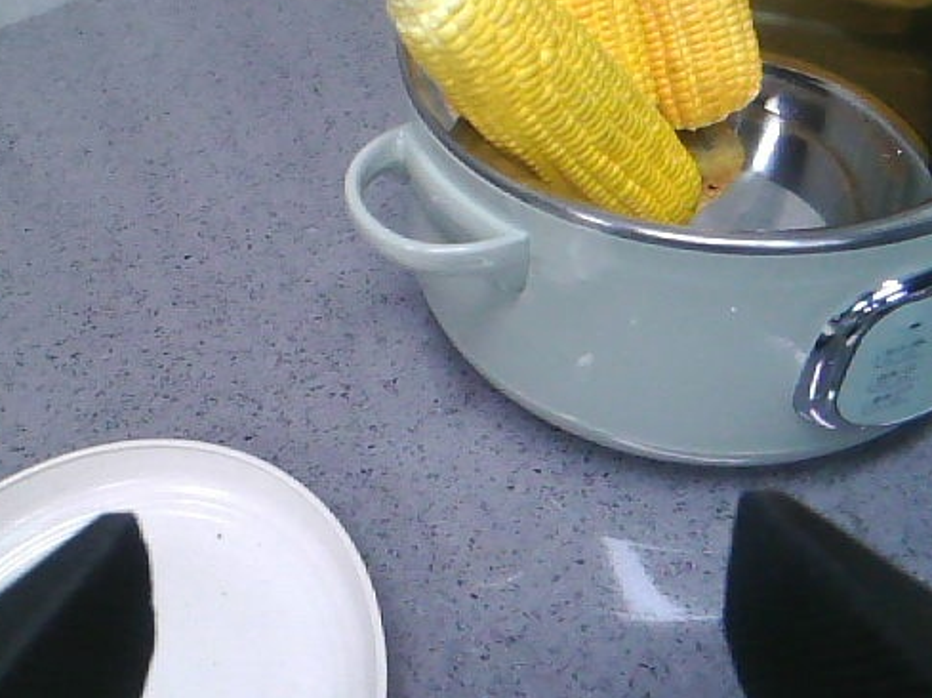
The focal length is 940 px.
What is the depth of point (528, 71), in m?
0.290
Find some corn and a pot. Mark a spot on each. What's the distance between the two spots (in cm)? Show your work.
Corn: at (521, 69), depth ~ 28.9 cm
Pot: at (864, 275), depth ~ 27.3 cm
Difference in the image plane ~ 11.6 cm
Depth difference = 28.9 - 27.3 = 1.6 cm
Distance = sqrt(difference in the image plane**2 + depth difference**2) = sqrt(11.6**2 + 1.6**2) = 11.7 cm
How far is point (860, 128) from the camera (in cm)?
41.5
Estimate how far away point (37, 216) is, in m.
0.505
